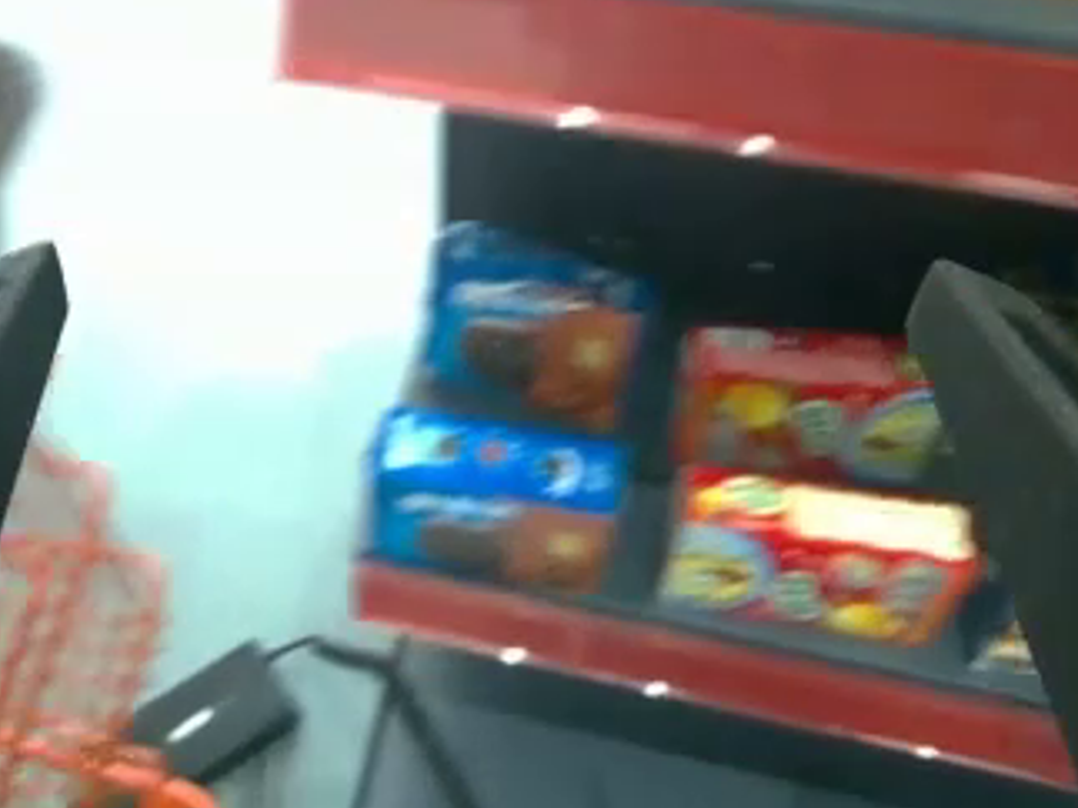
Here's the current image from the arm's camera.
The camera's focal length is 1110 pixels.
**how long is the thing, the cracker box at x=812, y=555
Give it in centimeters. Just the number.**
15.1

